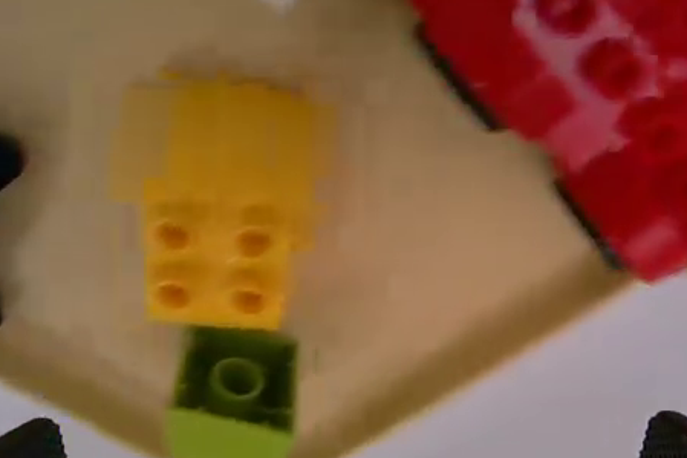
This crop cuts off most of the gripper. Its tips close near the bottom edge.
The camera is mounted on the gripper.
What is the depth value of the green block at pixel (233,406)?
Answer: 6.0 inches
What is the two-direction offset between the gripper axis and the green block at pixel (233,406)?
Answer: 1.2 inches left; 1.3 inches down
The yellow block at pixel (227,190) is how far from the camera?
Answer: 4.8 inches
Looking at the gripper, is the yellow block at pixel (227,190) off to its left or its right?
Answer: Left
